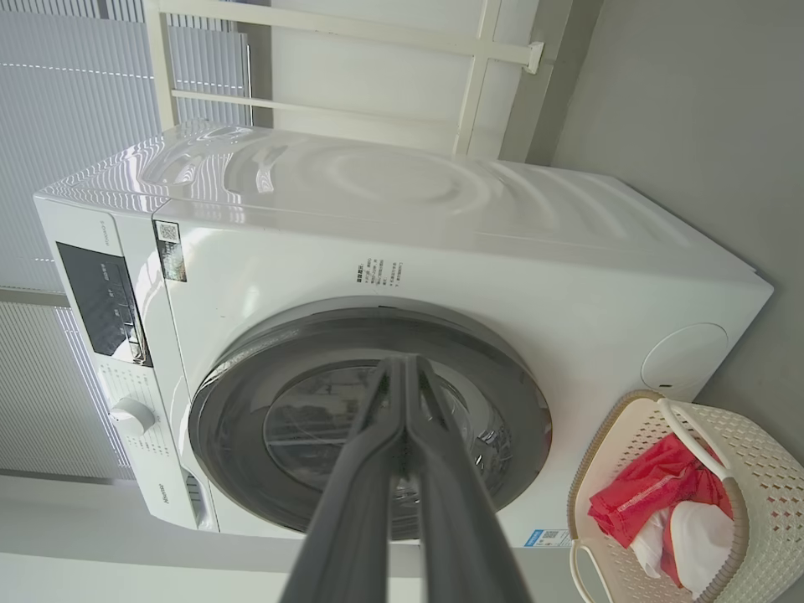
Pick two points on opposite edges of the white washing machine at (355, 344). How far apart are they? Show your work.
Physical size ≈ 74.6 cm
Endpoints: (76, 309), (699, 389)
Apparent size = √((699 − 76)² + (389 − 309)²) = 628 px
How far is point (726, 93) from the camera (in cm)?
59.6
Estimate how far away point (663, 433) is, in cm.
52.4
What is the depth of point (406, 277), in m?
0.434
